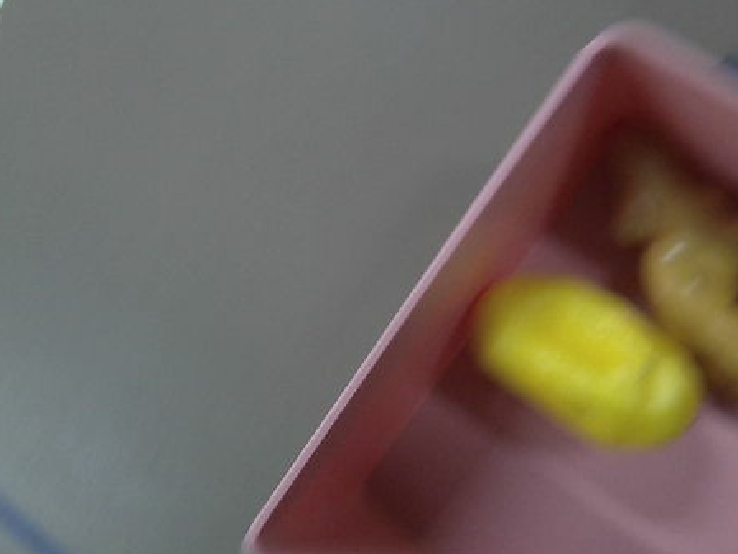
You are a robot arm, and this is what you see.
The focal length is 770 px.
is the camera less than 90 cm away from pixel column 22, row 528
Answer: Yes
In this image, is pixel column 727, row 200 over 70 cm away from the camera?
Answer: No
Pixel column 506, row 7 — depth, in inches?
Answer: Approximately 13.6 in
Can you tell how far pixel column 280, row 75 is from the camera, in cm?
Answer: Approximately 37.7 cm
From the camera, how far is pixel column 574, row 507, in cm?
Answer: Approximately 32.6 cm
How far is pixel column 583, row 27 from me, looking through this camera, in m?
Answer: Approximately 0.337 m
